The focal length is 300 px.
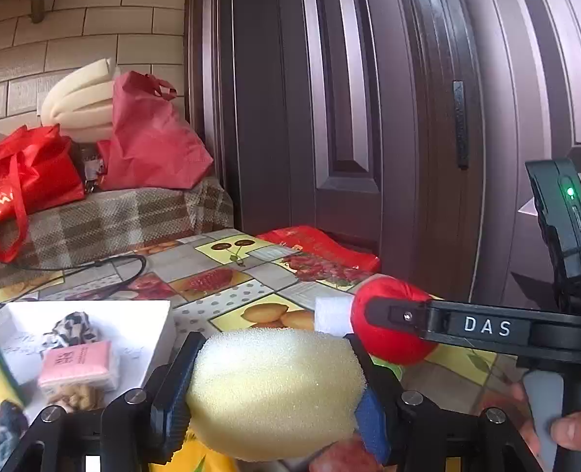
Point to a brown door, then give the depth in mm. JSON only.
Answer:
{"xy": [373, 97], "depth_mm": 643}

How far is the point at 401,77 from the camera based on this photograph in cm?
55.7

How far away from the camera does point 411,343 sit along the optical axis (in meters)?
0.17

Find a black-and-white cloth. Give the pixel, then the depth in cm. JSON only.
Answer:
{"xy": [73, 330], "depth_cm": 22.3}

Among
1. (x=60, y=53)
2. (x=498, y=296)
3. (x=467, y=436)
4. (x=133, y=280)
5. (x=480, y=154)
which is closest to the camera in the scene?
(x=467, y=436)

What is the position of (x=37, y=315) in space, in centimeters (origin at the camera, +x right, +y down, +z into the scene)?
(-29.8, 8.4, 25.1)

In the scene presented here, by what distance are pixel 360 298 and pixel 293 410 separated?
0.14 m

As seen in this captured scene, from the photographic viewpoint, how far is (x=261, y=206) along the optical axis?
2.860 ft

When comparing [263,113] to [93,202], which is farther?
[263,113]

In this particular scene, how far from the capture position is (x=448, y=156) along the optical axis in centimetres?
42.1

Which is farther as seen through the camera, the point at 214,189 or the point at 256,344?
the point at 214,189

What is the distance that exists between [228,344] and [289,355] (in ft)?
0.06

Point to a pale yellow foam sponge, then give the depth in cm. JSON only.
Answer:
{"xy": [271, 370], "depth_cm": 7.7}

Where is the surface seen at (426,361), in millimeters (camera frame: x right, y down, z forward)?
(127, 111, 237)

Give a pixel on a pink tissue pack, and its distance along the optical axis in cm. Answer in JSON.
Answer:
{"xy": [79, 364], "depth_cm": 18.4}

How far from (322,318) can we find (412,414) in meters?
0.23

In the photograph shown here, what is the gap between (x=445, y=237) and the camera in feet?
1.48

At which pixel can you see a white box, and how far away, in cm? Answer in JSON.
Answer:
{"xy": [150, 324], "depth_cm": 27.0}

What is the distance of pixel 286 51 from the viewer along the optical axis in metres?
0.82

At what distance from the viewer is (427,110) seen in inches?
16.89

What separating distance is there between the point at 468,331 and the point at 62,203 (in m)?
0.78

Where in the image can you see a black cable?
(82, 268)

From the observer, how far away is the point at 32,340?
0.793 feet
